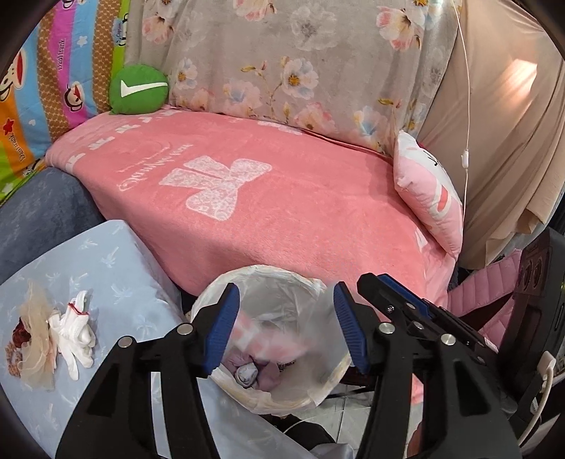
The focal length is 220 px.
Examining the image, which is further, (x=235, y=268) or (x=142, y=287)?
(x=235, y=268)

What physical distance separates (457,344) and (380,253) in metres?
0.40

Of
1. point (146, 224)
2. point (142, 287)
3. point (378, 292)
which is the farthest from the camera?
point (146, 224)

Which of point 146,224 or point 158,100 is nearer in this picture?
point 146,224

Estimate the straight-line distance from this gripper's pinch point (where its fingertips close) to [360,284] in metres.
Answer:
0.06

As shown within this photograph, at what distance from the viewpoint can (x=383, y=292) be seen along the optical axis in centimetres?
13.7

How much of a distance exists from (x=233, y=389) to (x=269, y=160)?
22.81 inches

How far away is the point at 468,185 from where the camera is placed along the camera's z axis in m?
0.72

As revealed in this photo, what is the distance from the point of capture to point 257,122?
864mm

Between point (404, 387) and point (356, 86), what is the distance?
891mm

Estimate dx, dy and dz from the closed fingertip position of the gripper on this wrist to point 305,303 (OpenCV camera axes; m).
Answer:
(0.036, 0.105, 0.271)

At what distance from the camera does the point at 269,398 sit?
0.754 feet

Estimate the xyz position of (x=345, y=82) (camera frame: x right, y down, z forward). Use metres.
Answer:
(0.219, -0.567, 0.665)

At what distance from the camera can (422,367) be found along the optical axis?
0.07 m

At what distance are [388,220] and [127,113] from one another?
49.65 inches

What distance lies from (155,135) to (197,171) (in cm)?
34.4

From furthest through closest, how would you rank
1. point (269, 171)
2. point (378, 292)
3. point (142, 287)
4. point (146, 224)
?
1. point (269, 171)
2. point (146, 224)
3. point (142, 287)
4. point (378, 292)

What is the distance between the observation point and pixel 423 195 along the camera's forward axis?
20.18 inches

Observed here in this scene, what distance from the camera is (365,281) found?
15.1 cm

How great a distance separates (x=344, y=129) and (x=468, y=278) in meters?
0.80

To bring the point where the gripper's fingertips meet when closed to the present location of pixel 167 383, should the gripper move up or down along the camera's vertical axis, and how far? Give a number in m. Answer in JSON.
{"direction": "down", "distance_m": 0.017}

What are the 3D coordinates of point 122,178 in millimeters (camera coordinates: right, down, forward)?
(-425, -134, 429)

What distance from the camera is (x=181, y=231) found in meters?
0.40

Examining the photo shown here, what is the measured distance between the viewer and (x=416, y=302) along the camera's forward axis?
0.14 metres

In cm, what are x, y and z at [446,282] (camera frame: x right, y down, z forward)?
(63.2, 20.5, 68.1)

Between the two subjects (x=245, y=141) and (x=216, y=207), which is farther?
(x=245, y=141)

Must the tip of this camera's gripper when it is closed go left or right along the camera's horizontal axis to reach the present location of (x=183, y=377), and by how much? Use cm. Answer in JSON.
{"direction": "left", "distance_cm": 3.6}
